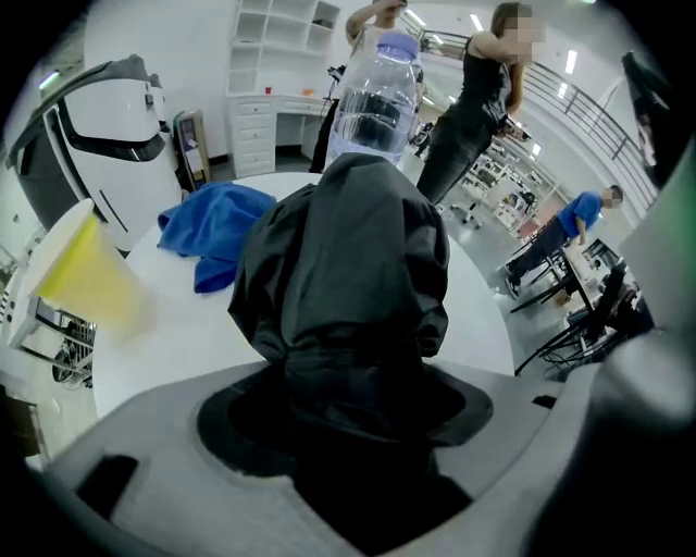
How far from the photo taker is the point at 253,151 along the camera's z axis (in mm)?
1179

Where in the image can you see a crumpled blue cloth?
(212, 230)

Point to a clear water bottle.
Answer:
[375,103]

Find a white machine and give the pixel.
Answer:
(110, 143)

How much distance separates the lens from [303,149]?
6.173ft

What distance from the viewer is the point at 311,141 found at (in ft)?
5.614

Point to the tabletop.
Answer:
(208,338)

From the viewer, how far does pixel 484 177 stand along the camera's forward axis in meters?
2.716

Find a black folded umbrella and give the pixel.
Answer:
(348, 273)

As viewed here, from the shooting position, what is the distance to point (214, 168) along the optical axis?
1.230m

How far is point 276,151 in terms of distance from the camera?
1.747 metres

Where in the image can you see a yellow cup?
(88, 277)
